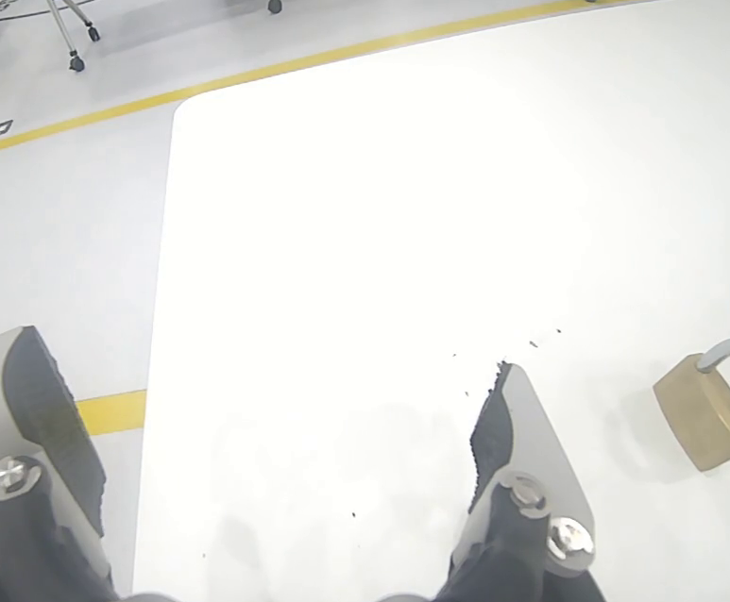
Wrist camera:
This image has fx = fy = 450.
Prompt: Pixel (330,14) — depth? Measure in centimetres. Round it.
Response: About 219 cm.

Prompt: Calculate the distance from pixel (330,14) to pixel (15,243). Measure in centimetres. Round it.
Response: Straight line: 172 cm.

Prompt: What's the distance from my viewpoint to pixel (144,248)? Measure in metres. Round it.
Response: Pixel (144,248) sits about 1.39 m away.

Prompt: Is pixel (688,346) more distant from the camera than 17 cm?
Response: yes

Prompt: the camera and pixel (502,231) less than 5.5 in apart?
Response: no

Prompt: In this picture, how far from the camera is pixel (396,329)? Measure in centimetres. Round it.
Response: 28 cm, roughly.

